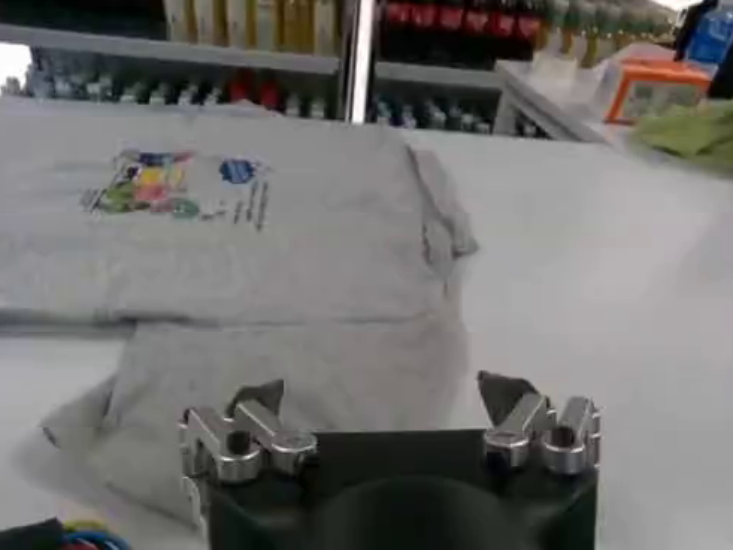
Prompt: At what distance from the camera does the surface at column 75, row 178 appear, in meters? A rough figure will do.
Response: approx. 0.44 meters

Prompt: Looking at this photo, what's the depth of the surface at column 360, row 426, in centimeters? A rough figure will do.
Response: approx. 25 centimeters

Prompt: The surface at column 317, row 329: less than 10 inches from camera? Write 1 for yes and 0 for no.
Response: 0

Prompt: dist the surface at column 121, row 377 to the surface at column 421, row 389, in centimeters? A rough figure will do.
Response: approx. 16 centimeters

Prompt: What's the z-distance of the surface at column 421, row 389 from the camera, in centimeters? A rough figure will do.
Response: approx. 28 centimeters

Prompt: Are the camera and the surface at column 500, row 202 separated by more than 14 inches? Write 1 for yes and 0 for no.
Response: 1

